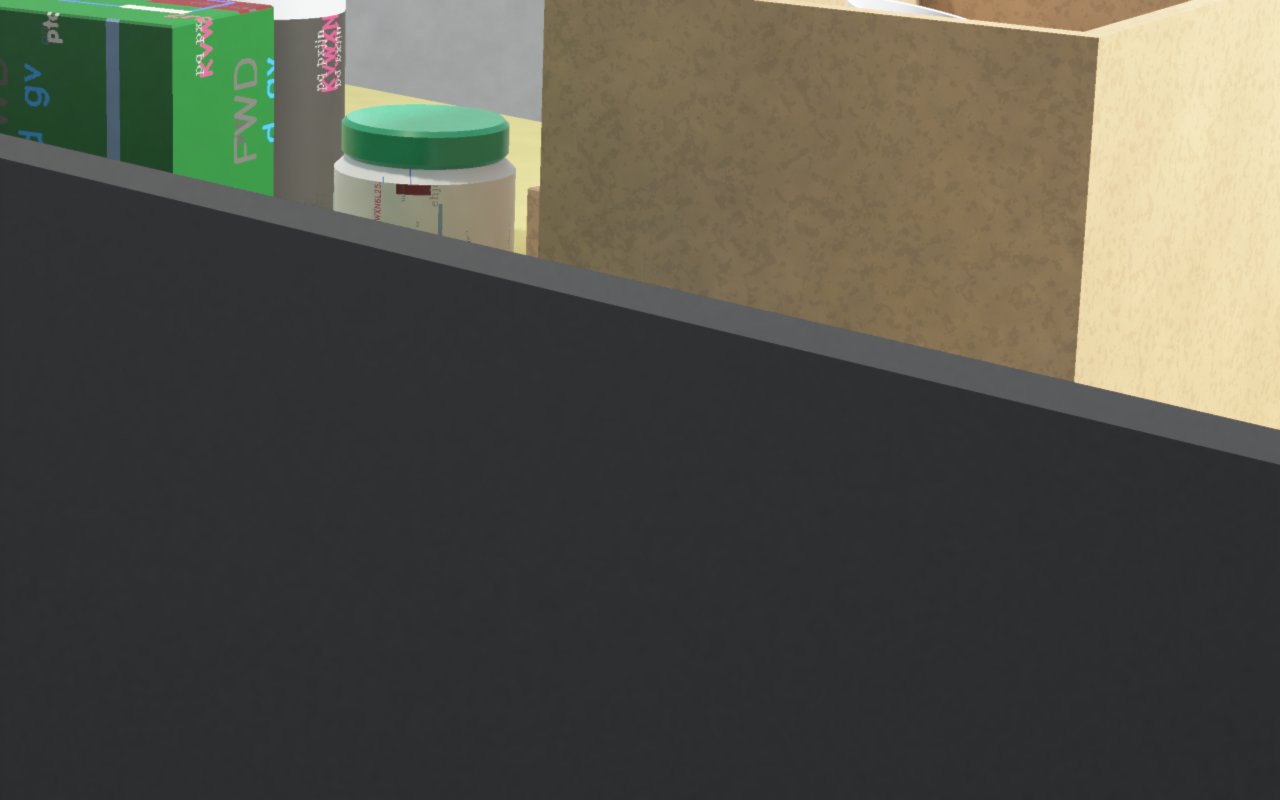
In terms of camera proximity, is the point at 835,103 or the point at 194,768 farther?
the point at 835,103

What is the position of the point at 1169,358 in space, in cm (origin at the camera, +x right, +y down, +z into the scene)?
(18.1, -1.4, 106.4)

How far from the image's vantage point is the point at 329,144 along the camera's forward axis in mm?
1451

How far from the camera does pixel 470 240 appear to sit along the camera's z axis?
1218 mm

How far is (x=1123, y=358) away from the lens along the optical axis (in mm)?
1023

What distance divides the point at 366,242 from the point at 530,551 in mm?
79

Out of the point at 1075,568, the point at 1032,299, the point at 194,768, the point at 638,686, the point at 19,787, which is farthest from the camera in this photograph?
the point at 1032,299

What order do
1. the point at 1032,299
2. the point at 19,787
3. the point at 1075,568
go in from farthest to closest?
the point at 1032,299, the point at 19,787, the point at 1075,568

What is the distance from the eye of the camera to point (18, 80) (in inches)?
38.44

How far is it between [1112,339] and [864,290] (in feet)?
0.269

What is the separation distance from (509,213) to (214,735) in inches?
20.42

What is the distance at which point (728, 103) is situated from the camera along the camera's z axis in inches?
40.48

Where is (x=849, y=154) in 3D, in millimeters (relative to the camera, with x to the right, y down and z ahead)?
(68, -80, 1010)

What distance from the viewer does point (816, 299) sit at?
3.370ft

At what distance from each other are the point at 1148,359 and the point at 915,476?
0.475 m

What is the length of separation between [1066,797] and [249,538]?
0.743ft

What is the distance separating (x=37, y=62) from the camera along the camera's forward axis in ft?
3.188

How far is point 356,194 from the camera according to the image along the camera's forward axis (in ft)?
3.992

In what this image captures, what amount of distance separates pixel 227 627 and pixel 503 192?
1.690 feet

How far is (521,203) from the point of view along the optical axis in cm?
178.3

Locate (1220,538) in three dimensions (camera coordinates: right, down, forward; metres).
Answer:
(0.101, 0.024, 0.543)

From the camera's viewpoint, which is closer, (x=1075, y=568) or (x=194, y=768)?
(x=1075, y=568)
